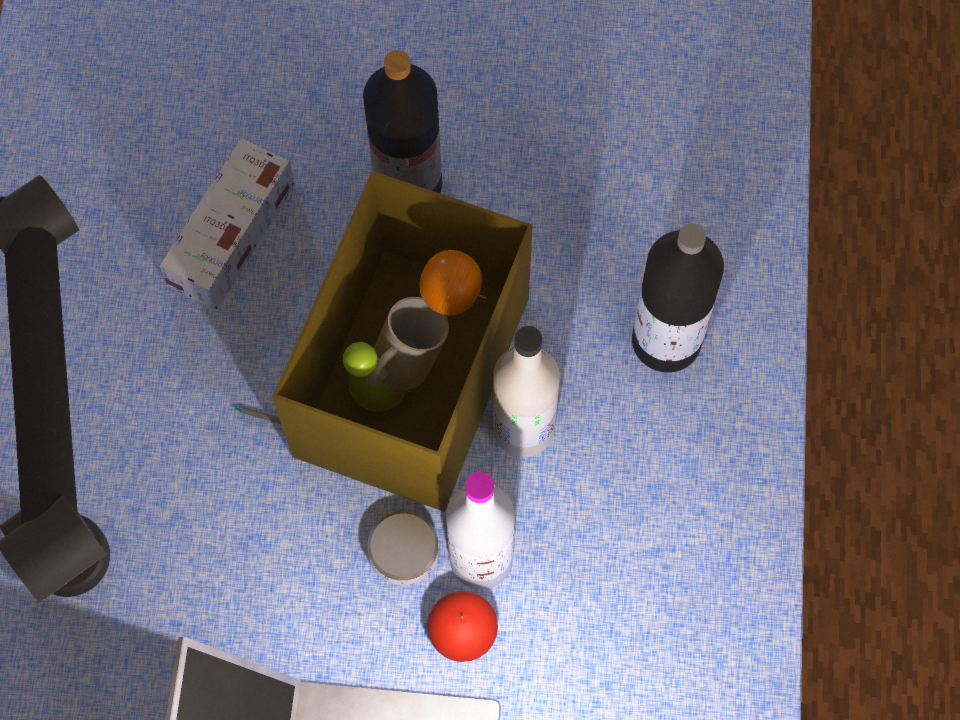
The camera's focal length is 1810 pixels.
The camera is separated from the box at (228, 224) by 2.27 m.
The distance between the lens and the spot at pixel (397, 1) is 2.46 m.
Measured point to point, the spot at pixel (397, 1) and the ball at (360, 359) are 0.62 m apart.
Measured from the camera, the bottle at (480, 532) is 1.98 m away.
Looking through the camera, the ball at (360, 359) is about 2.07 m away.
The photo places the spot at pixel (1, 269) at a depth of 2.32 m.
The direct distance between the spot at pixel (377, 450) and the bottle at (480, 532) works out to 0.17 m.
